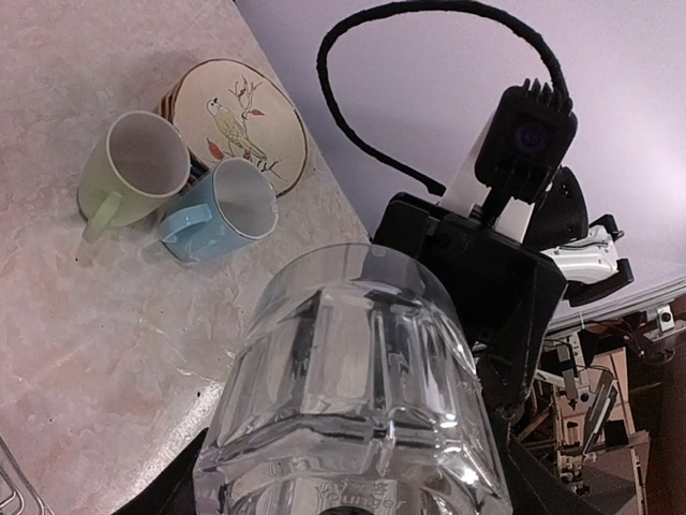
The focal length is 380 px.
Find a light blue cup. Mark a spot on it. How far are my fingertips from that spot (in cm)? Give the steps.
Where the fingertips would meet: pixel (348, 445), depth ≈ 9.4 cm
Light blue cup: pixel (215, 227), depth ≈ 31.7 cm
Ahead = object depth - fingertip depth = 31.7 - 9.4 = 22.3 cm
Right of the fingertips ≈ -11.3 cm
Down from the fingertips ≈ -7.7 cm
Straight-line distance = √(ahead² + right² + down²) = √(22.3² + (-11.3)² + (-7.7)²) = 26.2 cm
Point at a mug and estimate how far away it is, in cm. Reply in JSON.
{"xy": [136, 168], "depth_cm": 31.4}
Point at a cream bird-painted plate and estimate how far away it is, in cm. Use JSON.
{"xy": [227, 109], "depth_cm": 43.5}
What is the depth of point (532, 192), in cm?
15.8
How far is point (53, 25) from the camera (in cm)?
28.6
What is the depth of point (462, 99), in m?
0.644
